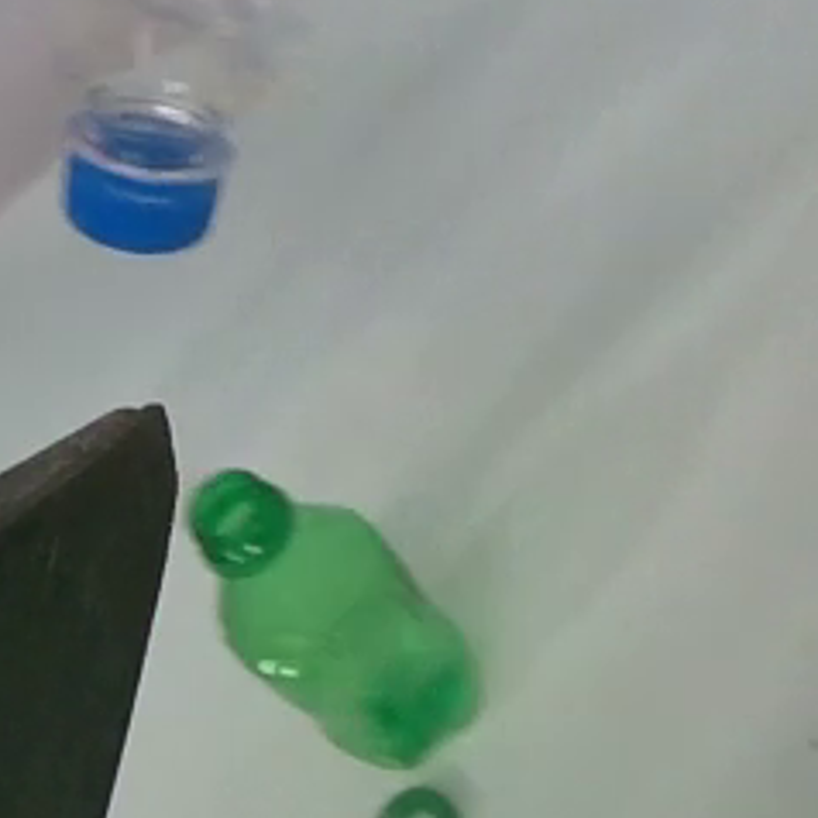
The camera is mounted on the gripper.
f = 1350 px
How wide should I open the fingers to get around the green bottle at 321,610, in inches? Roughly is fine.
2 inches

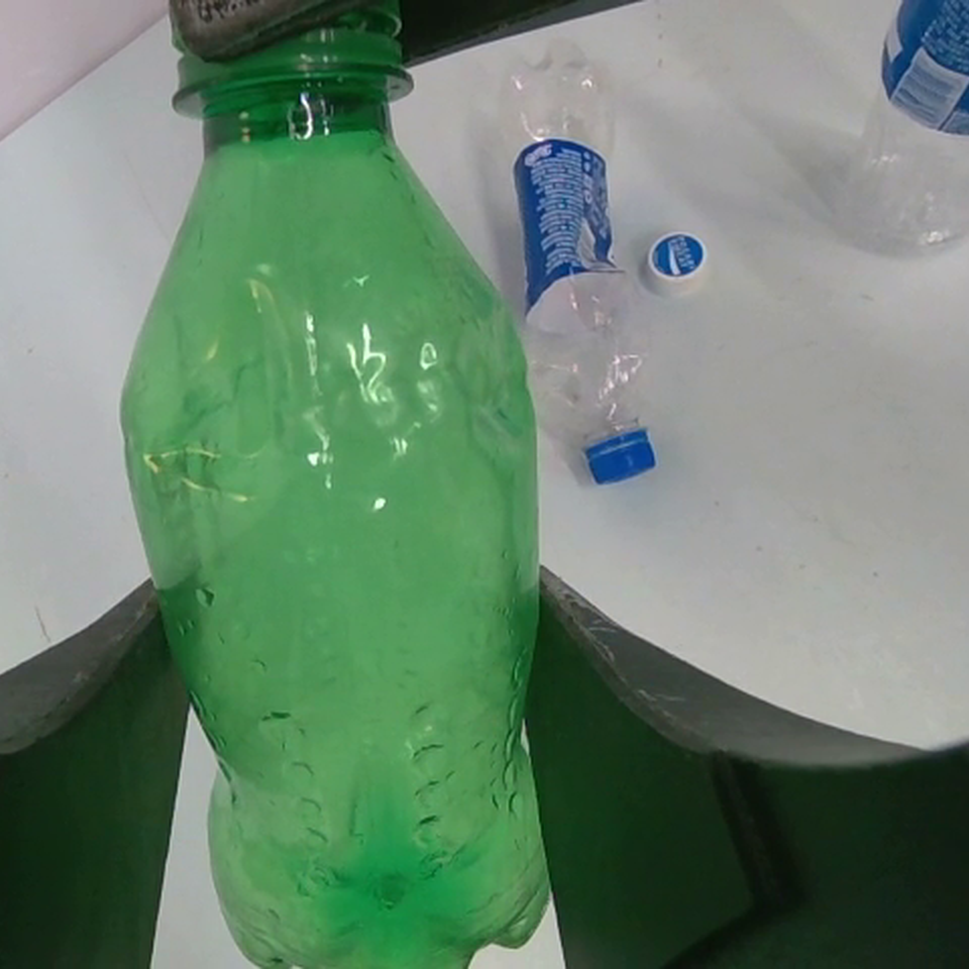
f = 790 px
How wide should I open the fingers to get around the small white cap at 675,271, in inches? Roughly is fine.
1 inch

